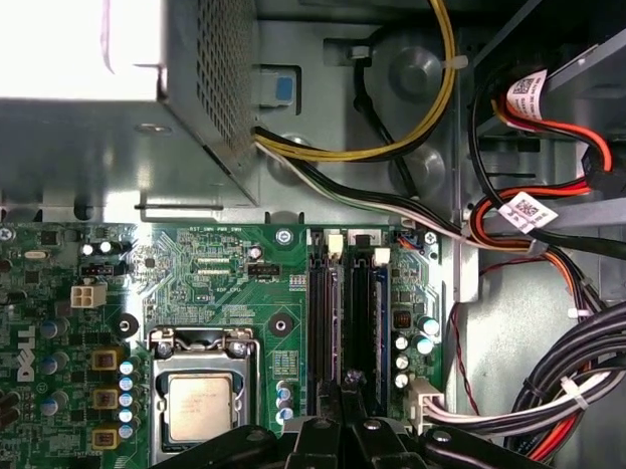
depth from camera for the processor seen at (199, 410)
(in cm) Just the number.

18.6

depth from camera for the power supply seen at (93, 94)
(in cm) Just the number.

5.5

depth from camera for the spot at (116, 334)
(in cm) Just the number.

19.1

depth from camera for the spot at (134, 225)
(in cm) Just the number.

19.3

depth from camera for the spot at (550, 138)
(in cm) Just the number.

20.5

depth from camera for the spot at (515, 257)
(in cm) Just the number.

21.5

